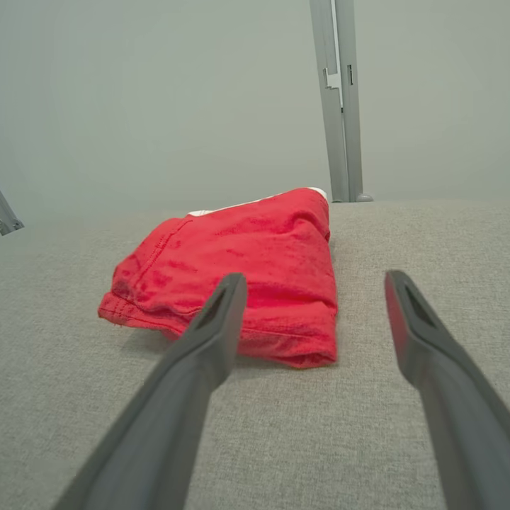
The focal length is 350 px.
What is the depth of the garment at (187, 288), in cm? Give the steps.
Actual size ≈ 17.1 cm
Endpoints: (103, 297), (333, 275)
Size in the image = √((333 − 103)² + (297 − 275)²) = 231 px
Depth = focal length × actual size ÷ size in the image = 350 × 17.1 ÷ 231 = 25.9 cm
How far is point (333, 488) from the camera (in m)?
0.176
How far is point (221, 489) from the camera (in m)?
0.184
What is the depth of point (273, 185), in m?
0.816
